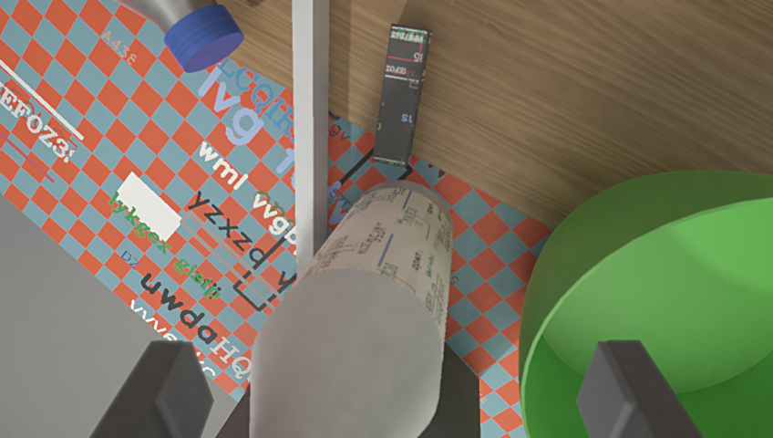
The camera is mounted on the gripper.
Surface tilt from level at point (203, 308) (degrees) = 0
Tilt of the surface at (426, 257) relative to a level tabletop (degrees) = 90
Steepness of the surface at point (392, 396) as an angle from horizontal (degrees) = 65
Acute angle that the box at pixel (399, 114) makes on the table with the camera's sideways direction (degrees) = 81
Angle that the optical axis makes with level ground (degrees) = 67
